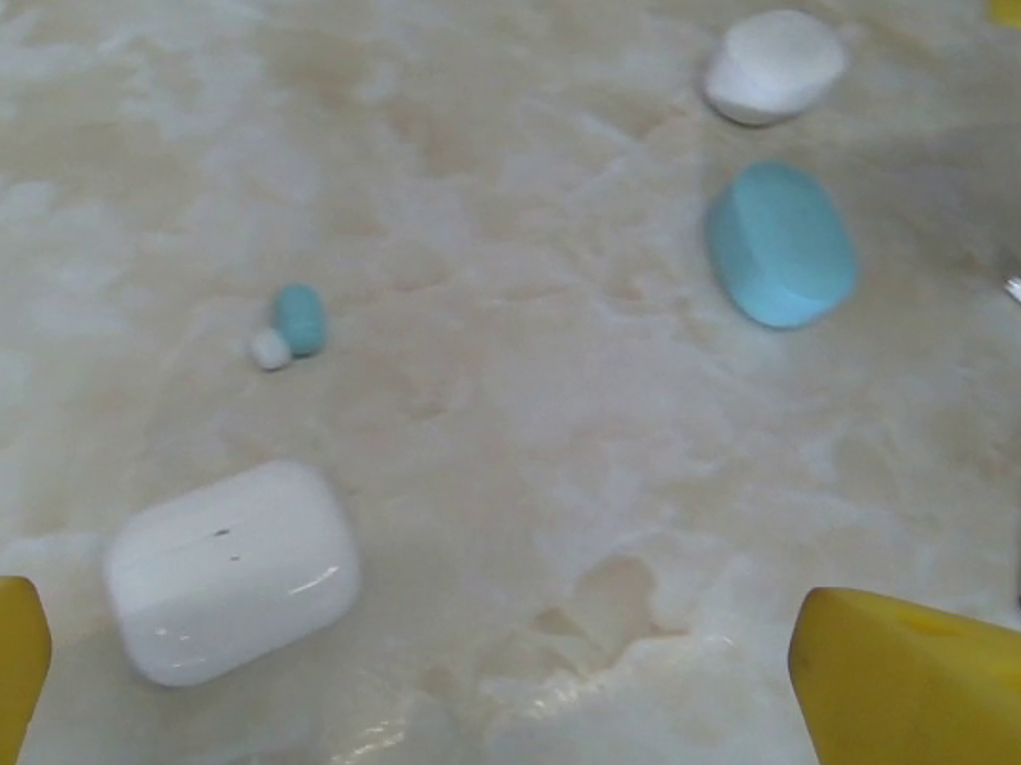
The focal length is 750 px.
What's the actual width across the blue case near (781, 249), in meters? Approximately 0.046 m.
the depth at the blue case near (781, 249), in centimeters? Approximately 25.0 cm.
